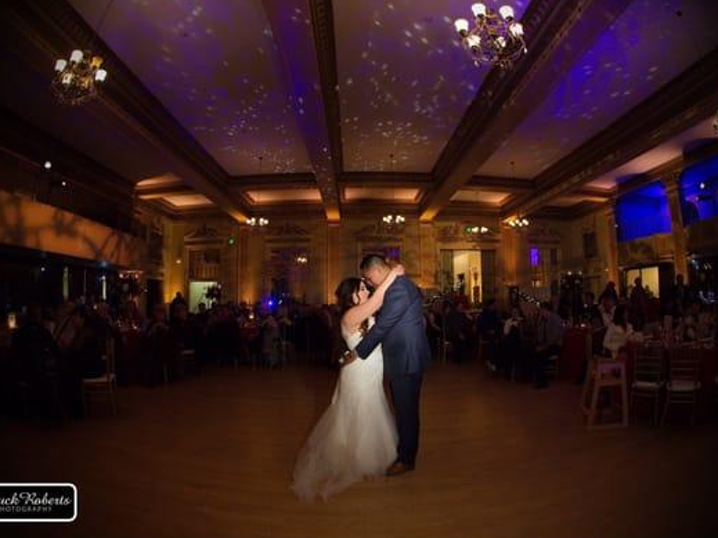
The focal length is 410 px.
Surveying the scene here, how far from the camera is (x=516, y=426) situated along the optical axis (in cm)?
388

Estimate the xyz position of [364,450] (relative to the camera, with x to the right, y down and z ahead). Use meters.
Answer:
(0.04, 1.19, 2.71)

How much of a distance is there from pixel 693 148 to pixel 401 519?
1080cm

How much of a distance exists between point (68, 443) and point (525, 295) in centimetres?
1304

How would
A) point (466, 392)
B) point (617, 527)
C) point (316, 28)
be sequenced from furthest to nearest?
point (466, 392) → point (316, 28) → point (617, 527)

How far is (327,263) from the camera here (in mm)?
13789

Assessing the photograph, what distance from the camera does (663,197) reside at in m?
12.2

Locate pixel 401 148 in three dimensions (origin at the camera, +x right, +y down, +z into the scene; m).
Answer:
(0.95, -2.66, 9.16)

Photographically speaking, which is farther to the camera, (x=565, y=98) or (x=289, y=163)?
(x=289, y=163)

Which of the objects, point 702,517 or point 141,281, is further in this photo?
point 141,281

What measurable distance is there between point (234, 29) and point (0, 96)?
4180 millimetres

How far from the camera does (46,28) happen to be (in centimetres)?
444

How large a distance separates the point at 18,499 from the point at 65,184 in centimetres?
806

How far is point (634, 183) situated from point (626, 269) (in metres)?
2.67

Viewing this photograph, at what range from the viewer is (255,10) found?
4680 millimetres

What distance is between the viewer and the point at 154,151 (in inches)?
293

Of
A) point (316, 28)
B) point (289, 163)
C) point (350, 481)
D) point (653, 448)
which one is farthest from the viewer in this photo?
point (289, 163)

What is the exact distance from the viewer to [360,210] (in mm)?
13773

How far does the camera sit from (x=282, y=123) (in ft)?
25.5

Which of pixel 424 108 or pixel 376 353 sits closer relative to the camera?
pixel 376 353

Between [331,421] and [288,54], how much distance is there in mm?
4117

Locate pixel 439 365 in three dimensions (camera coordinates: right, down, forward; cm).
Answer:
(152, 183, 783)

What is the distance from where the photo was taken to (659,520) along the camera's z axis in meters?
2.16
